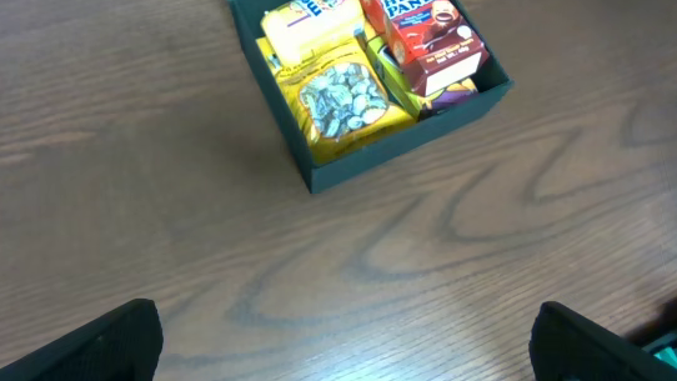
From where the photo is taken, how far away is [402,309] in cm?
38.0

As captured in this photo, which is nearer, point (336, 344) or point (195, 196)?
point (336, 344)

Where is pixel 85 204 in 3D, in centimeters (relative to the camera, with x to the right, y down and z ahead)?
(-24.2, 1.3, 38.8)

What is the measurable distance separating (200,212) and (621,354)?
37.1cm

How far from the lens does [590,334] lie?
0.248 feet

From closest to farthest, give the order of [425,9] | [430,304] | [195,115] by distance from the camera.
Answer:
[425,9]
[430,304]
[195,115]

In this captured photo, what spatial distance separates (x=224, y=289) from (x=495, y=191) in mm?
283

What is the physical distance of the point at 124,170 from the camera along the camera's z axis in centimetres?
39.8

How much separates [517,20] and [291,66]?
27.9cm

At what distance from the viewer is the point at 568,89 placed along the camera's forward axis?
1.473 feet

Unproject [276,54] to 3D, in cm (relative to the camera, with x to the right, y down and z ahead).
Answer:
(-5.9, -13.0, 38.5)

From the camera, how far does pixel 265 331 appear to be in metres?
0.369

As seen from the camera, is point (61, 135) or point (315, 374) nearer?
point (315, 374)

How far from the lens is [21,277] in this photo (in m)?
0.369

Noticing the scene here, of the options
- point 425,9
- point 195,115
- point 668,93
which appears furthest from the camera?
point 668,93

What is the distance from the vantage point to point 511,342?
37.8 centimetres

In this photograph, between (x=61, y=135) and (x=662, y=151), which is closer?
(x=61, y=135)

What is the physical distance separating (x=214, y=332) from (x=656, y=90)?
543 millimetres

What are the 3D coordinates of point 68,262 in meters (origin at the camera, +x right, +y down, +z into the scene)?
(-0.249, 0.066, 0.375)

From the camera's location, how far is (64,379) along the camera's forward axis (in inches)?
2.60

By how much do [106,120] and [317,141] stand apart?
0.718 ft

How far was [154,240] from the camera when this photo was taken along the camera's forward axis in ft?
1.258

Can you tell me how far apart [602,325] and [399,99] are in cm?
29.2
